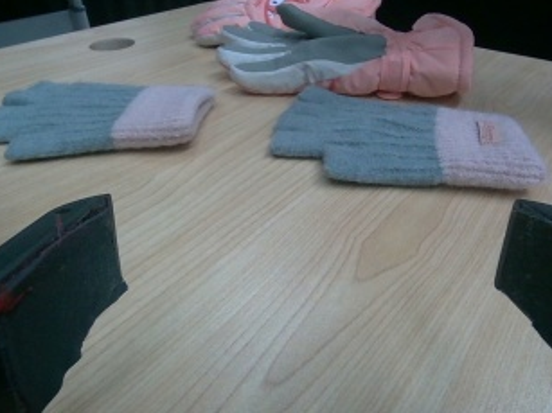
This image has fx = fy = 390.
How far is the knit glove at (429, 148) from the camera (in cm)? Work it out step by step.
Real size ≈ 15.4 cm
Endpoints: (276, 126), (544, 166)
Apparent size = √((544 - 276)² + (166 - 126)²) = 271 px
Depth = focal length · real size / apparent size = 390 · 15.4 / 271 = 22.2 cm
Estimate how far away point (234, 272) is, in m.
0.170
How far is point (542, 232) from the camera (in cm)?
7.6
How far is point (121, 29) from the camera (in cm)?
48.8
